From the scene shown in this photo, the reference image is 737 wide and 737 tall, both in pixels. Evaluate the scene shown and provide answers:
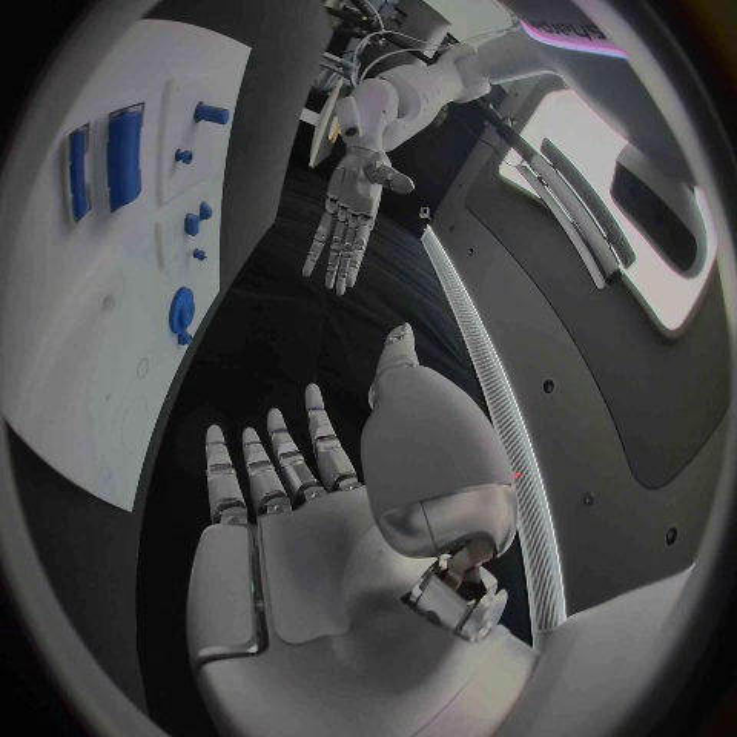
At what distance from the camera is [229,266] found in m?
0.396

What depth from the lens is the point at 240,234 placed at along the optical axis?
15.55 inches

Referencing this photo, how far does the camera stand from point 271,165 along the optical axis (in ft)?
1.329

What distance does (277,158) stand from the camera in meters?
0.426

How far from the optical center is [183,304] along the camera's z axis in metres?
0.218

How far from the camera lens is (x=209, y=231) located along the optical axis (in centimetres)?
25.3

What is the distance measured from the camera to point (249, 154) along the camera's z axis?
0.276m
